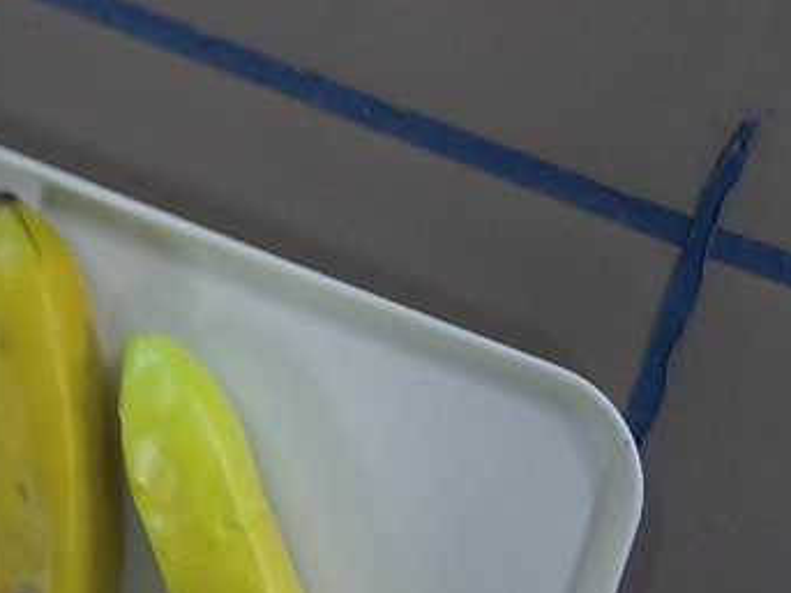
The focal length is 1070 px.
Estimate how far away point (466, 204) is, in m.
0.33
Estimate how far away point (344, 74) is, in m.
0.34
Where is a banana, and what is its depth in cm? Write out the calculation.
Position in the image: (211, 522)
Opposite edges: (155, 551), (270, 515)
Apparent size = sqrt((270 - 155)**2 + (551 - 515)**2) = 121 px
True size ~ 3.2 cm
Depth = focal length * true size / apparent size = 1070 * 3.2 / 121 = 28.3 cm
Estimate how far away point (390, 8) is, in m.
0.34
